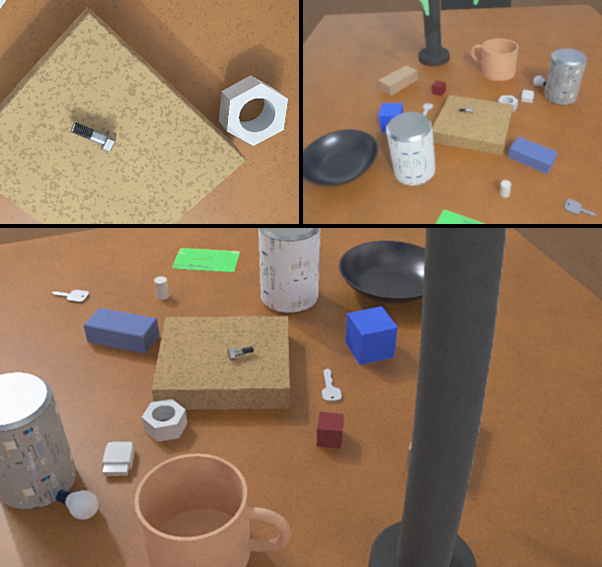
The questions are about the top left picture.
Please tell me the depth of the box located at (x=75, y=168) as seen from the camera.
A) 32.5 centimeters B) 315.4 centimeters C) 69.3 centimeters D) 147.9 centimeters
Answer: A
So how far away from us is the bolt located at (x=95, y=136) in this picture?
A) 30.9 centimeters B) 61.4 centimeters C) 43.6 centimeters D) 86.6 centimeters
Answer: A
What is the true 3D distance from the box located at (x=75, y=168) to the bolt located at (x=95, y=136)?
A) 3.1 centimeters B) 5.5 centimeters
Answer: A
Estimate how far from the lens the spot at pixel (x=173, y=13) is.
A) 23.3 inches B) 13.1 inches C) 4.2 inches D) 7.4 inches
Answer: B
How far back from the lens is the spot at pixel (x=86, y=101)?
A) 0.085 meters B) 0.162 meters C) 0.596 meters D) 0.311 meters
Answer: D
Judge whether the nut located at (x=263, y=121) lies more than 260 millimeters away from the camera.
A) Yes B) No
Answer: A
